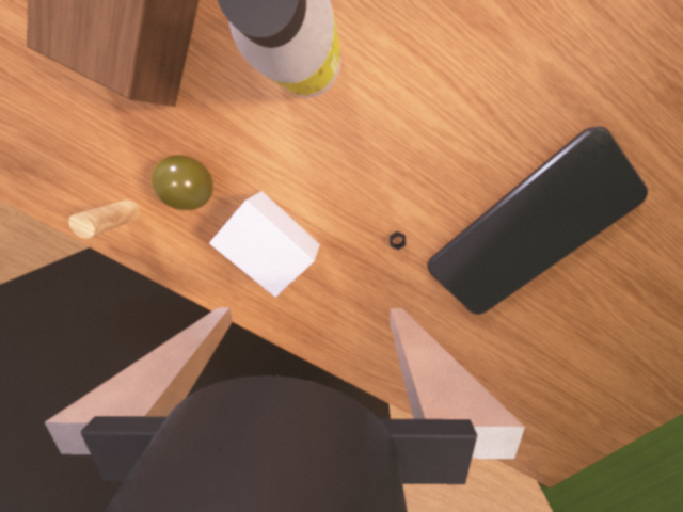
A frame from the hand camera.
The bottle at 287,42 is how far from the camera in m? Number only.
0.110
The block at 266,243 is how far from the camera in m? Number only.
0.201
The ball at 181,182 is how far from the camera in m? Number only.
0.185
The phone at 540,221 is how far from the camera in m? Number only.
0.211
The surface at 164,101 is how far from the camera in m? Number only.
0.188
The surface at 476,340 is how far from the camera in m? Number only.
0.268
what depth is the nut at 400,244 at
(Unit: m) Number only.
0.229
